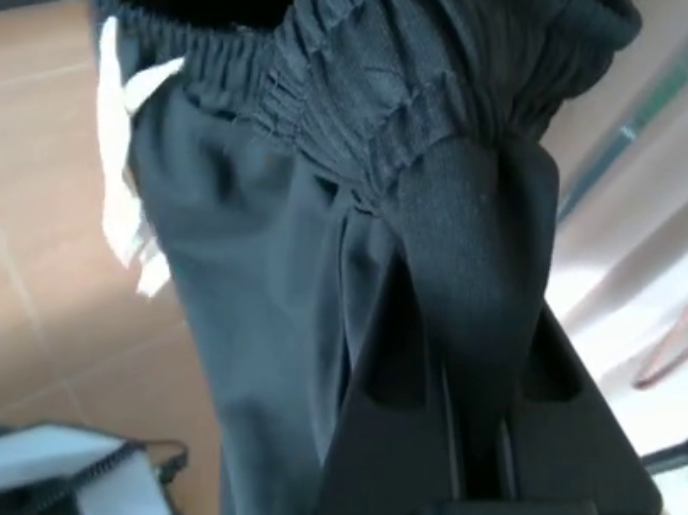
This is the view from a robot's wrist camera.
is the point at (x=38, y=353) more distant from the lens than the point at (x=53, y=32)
Nope

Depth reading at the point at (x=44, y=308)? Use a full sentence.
In camera coordinates, the point at (x=44, y=308) has a depth of 47.5 inches.

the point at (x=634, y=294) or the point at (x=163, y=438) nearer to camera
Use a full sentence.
Of the point at (x=163, y=438) and the point at (x=634, y=294), the one nearer the lens is the point at (x=634, y=294).

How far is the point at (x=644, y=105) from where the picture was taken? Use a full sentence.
The distance between the lens and the point at (x=644, y=105) is 25.6 inches.

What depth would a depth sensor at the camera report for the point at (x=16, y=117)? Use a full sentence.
The distance between the lens and the point at (x=16, y=117) is 56.0 inches.

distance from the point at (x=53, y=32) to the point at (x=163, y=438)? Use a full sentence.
The 3D distance between the point at (x=53, y=32) and the point at (x=163, y=438) comes to 46.0 inches.

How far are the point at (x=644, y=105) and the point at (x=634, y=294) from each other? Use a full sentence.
The straight-line distance between the point at (x=644, y=105) and the point at (x=634, y=294) is 11.5 inches.

